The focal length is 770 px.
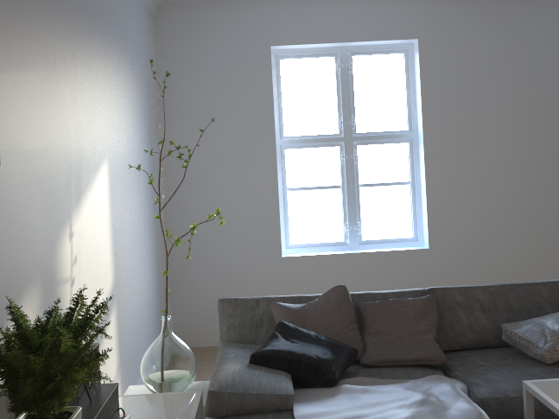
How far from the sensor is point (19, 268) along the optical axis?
8.24ft

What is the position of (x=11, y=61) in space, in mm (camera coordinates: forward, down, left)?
(2518, -488, 883)

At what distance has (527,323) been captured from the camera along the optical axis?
3716 mm

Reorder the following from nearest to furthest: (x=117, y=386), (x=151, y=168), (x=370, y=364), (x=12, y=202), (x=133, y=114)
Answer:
(x=12, y=202) → (x=117, y=386) → (x=370, y=364) → (x=133, y=114) → (x=151, y=168)

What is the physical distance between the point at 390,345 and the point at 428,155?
279 cm

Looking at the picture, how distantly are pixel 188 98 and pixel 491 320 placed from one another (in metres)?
3.22

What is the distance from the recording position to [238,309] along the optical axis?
395 cm

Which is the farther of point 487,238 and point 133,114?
point 487,238

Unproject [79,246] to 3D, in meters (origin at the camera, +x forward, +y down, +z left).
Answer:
(3.34, 0.16, 0.86)

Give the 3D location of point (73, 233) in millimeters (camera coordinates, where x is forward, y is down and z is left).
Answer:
(3242, 101, 866)

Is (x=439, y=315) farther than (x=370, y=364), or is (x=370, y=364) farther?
(x=439, y=315)

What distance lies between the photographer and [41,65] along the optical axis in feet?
9.42

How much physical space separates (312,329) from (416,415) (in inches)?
39.3

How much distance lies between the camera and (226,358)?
3.43 metres

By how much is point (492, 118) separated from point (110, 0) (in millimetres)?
3344

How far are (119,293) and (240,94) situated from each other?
2.48 metres

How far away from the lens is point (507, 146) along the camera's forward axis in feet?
20.4

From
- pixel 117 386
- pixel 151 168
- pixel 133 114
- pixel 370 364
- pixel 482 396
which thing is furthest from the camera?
pixel 151 168

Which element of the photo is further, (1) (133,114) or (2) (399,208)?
(2) (399,208)

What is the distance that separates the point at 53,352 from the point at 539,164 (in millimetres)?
5111

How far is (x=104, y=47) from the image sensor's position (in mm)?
4071

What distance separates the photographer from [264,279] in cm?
624

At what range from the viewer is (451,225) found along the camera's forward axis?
6.25 metres
